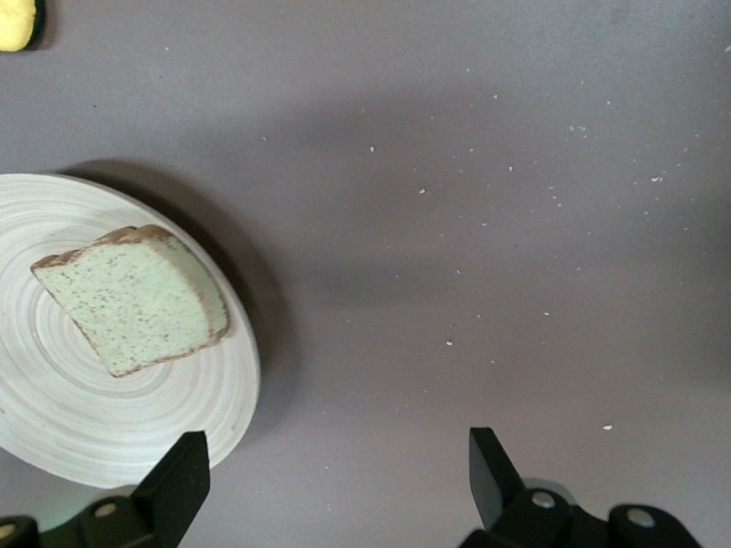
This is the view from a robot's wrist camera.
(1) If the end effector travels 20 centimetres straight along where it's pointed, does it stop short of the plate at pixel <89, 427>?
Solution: Yes.
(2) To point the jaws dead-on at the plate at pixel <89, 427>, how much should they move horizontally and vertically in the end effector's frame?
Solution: Left 27.6 centimetres and down 13.1 centimetres.
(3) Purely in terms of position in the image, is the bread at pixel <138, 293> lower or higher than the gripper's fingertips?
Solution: Higher.
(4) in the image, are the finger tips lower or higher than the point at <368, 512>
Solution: Higher.
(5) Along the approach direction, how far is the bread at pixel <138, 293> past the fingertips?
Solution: 19.5 centimetres.
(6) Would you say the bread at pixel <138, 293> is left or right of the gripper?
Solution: Left.
